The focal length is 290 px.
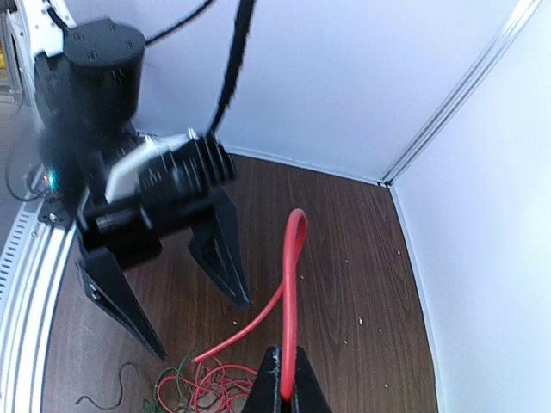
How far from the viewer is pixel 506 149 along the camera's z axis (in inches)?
17.95

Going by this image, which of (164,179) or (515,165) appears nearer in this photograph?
(164,179)

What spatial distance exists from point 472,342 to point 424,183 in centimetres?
40.3

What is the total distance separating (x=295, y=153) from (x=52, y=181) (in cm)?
56.5

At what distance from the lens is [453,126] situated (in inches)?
23.78

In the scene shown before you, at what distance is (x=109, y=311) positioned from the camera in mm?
162

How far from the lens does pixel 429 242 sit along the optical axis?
0.635 m

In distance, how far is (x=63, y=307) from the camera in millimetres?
340

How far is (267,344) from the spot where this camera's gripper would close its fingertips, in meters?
0.378

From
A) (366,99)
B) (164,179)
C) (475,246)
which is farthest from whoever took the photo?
(366,99)

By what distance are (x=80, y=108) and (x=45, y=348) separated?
0.369 meters

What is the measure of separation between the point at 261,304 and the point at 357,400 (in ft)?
0.802

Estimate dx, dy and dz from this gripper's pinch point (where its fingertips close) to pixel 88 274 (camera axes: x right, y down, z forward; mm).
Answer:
(-109, -16, 44)

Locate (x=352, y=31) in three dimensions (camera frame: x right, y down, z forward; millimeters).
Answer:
(138, -328, 475)

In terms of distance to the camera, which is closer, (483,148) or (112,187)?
(112,187)

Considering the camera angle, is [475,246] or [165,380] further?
[475,246]

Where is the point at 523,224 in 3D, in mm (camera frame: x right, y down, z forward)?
(444, 37, 404)

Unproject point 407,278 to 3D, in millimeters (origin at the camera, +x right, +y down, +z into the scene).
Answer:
(291, 167, 608)

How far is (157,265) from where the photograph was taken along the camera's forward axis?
0.441 metres

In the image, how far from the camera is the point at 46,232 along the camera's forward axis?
38.7cm

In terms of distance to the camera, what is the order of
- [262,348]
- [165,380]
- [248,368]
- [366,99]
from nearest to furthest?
[165,380] → [248,368] → [262,348] → [366,99]

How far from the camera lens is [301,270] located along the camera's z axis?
0.532 m

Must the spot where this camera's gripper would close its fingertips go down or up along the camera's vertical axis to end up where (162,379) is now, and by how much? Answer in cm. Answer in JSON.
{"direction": "down", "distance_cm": 19.5}

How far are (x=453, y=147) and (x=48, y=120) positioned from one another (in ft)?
2.416

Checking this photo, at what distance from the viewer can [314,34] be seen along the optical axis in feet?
1.580

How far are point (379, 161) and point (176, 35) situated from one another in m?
0.600

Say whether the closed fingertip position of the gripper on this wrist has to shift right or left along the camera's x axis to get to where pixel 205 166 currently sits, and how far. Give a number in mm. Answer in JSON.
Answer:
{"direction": "left", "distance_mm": 35}
